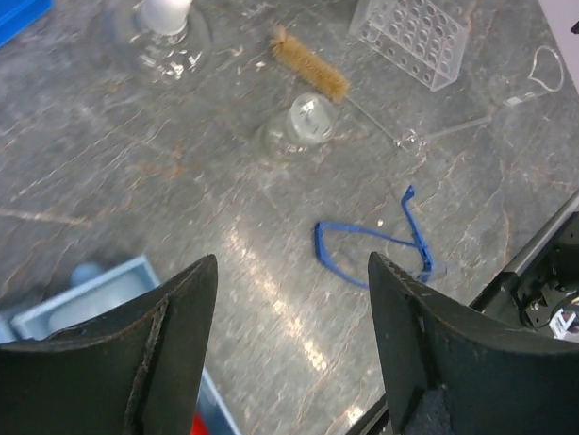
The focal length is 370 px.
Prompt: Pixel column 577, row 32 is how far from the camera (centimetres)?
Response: 27.3 centimetres

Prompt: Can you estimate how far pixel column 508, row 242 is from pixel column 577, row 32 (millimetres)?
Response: 278 millimetres

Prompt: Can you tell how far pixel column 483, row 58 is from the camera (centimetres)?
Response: 49.4 centimetres

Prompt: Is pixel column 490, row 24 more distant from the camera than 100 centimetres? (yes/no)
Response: no

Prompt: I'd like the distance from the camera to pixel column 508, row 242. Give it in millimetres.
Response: 479 millimetres

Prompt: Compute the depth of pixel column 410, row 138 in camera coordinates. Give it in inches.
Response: 16.8 inches

